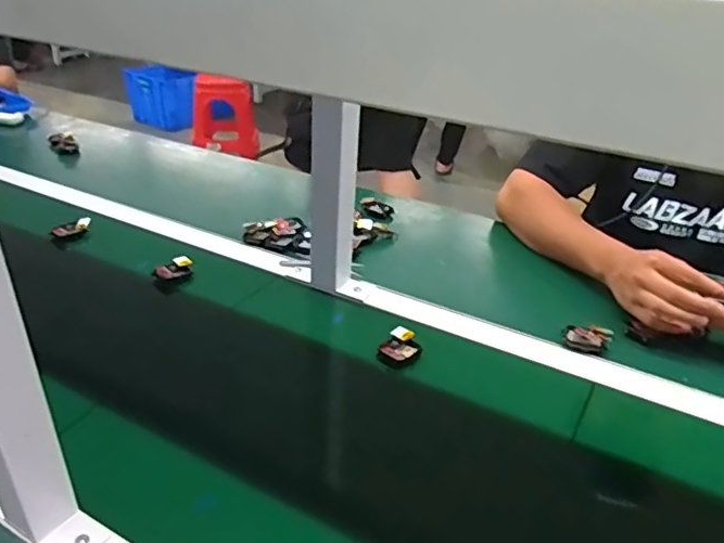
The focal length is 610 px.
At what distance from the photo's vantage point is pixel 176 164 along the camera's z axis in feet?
3.903

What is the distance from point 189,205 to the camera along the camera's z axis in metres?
1.216

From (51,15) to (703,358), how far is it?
70.0cm

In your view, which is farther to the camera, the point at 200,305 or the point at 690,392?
the point at 200,305

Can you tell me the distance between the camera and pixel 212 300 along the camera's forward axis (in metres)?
0.796

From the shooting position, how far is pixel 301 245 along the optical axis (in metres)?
0.867

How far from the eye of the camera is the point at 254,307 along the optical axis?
2.632 ft

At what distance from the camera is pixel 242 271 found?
80.4 centimetres

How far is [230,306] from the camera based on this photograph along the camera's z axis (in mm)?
799

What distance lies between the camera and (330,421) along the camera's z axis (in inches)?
36.08

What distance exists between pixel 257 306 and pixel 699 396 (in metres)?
0.515

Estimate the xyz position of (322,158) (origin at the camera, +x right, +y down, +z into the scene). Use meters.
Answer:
(-0.046, -0.129, 0.714)

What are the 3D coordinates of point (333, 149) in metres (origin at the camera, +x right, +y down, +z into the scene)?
(-0.033, -0.137, 0.698)

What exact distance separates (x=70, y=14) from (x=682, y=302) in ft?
2.071

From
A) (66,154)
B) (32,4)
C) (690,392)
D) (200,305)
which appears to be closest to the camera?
(32,4)

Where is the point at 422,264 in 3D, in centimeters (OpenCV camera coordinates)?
(8.7, -0.9, 90.2)

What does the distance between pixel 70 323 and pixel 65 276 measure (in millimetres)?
77

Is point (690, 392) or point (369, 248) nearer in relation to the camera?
point (690, 392)

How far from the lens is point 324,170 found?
28.37 inches

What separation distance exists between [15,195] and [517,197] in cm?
79.0

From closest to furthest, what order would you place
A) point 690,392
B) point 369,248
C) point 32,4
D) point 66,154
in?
1. point 32,4
2. point 690,392
3. point 369,248
4. point 66,154

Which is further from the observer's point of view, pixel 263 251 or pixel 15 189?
pixel 15 189

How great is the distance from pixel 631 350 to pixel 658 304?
59mm
